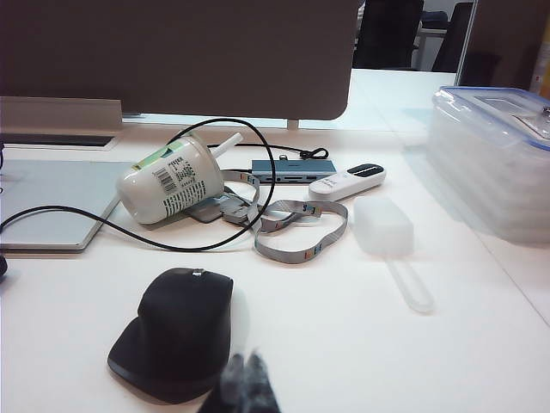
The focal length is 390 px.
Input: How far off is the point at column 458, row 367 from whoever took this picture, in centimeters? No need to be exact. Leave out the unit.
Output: 29
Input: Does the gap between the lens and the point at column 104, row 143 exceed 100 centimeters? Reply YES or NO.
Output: NO
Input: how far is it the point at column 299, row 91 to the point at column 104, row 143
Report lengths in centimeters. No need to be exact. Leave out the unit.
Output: 36
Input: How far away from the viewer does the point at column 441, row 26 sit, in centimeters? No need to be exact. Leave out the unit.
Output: 383
